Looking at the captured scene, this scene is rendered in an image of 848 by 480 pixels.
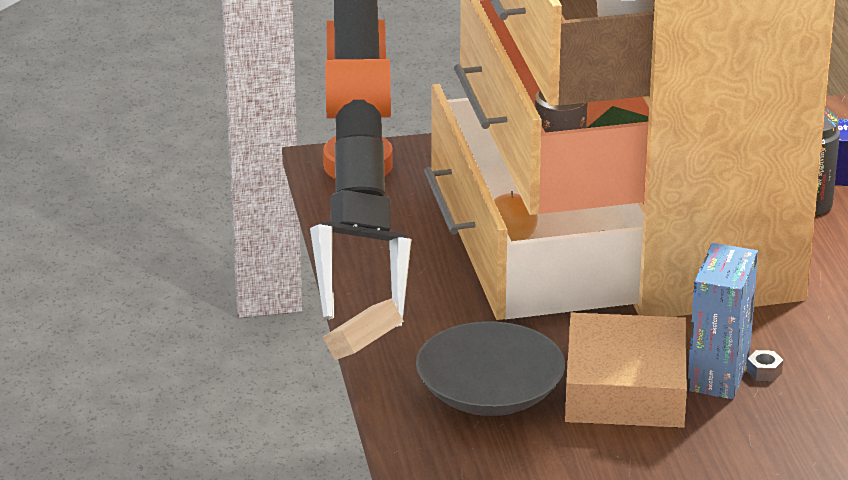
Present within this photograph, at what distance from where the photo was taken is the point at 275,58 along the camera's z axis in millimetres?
4543

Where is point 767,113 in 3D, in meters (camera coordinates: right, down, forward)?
(0.429, -0.158, 3.123)

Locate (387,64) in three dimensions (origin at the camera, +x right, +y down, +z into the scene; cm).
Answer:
(-4.6, -22.0, 314.5)

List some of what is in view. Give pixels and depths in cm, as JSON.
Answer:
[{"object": "nut", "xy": [764, 365], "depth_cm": 312.5}, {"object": "box", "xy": [722, 320], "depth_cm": 304.3}]

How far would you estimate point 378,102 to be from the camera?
10.292 feet

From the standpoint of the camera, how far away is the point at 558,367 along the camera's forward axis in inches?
121.77

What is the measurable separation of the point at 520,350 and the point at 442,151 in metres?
0.41

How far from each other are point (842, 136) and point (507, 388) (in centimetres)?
70.8

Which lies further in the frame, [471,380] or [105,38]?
[105,38]

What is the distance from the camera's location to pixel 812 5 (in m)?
3.06

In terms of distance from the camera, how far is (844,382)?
3.13m

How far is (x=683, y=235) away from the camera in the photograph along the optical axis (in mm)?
3193

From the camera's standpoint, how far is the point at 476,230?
3286mm

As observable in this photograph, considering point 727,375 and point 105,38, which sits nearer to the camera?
point 727,375

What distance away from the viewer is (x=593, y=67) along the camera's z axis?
3060 mm

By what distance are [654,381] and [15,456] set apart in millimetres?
1752

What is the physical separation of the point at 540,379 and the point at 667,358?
16.1 cm

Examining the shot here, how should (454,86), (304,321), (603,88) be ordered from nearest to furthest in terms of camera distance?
(603,88)
(304,321)
(454,86)
